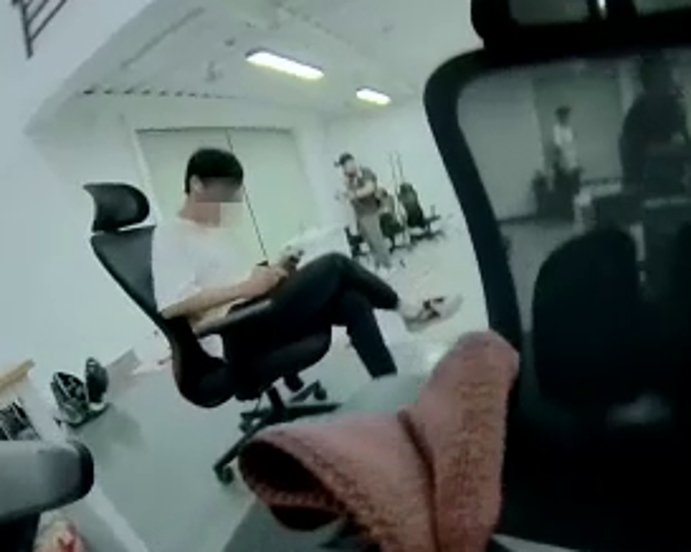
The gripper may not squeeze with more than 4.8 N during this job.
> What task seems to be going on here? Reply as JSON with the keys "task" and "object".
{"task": "seems to be handling a cloth, though the exact goal is unclear", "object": "reddish-pink cloth"}
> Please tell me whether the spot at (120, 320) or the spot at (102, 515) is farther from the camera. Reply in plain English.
Farther: the spot at (120, 320)
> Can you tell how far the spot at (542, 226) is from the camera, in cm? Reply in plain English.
The camera is 42.2 centimetres from the spot at (542, 226).
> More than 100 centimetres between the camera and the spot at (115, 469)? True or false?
True
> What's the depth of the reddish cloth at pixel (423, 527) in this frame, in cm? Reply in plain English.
It's 7.5 centimetres away.
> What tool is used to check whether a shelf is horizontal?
A spirit level
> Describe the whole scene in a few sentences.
The view is tilted and slightly blurry, showing a bright room with white walls and ceiling lights. A person in a white top and dark trousers sits cross-legged in a black office chair, and another person stands further back. In front, a reddish-pink textured cloth is bunched up beside a black mesh chair back.
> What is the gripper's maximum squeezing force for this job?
The gripper's maximum squeezing force is 4.8 N.
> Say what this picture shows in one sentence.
A bunched reddish-pink cloth is close to the camera next to a black mesh-backed chair, with a person sitting in an office chair behind it.
